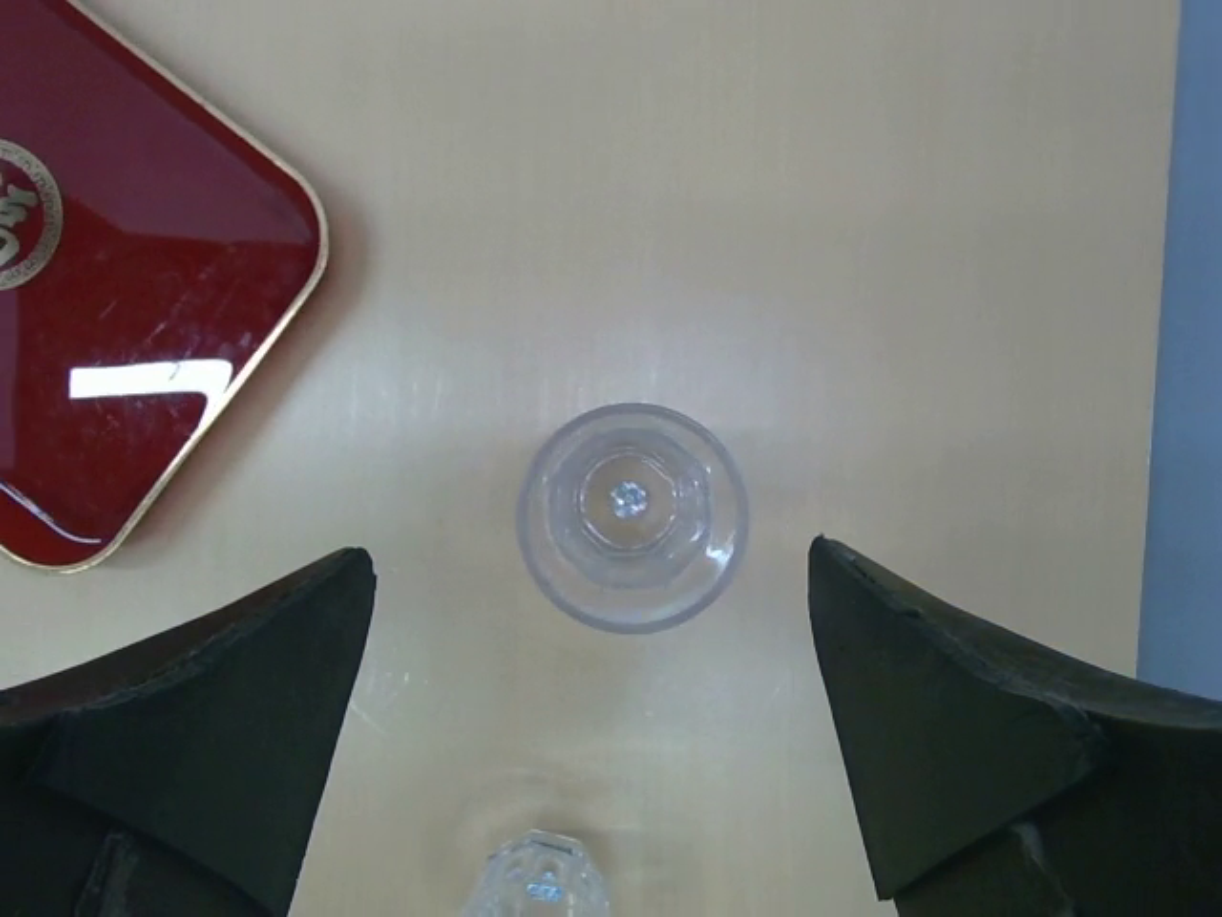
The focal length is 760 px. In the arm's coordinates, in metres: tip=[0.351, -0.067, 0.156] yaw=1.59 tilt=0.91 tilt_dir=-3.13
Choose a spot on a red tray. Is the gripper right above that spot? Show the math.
Red tray: pixel (163, 247)
Going straight down, the gripper lands at: (602, 529)
Gap right in the image ≈ -0.159 m
Gap up in the image ≈ 0.104 m
Image right, in the arm's axes = (cos(yaw), sin(yaw)) = (cos(1.59), sin(1.59)) = (-0.019, 1.000)
Image up, in the arm's axes = (-sin(yaw), cos(yaw)) = (-1.000, -0.019)
Move = gap right × image right + gap up × image up = -0.159 × (-0.019, 1.000) + 0.104 × (-1.000, -0.019) = (-0.101, -0.161) m
Target = tip + move = (0.351, -0.067) + (-0.101, -0.161) = (0.250, -0.228) m
Length of the move = √((-0.101)² + (-0.161)²) = 0.190 m
Lined up (within 0.02 m)? 0.190 ≥ 0.02, so no
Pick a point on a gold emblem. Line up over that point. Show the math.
Gold emblem: pixel (31, 209)
Going straight down, the gripper lands at: (602, 529)
Gap right in the image ≈ -0.207 m
Gap up in the image ≈ 0.119 m
Image right, in the arm's axes = (cos(yaw), sin(yaw)) = (cos(1.59), sin(1.59)) = (-0.019, 1.000)
Image up, in the arm's axes = (-sin(yaw), cos(yaw)) = (-1.000, -0.019)
Move = gap right × image right + gap up × image up = -0.207 × (-0.019, 1.000) + 0.119 × (-1.000, -0.019) = (-0.115, -0.209) m
Target = tip + move = (0.351, -0.067) + (-0.115, -0.209) = (0.236, -0.276) m
Length of the move = √((-0.115)² + (-0.209)²) = 0.239 m
Lined up already (within 0.02 m)? 0.239 ≥ 0.02, so no
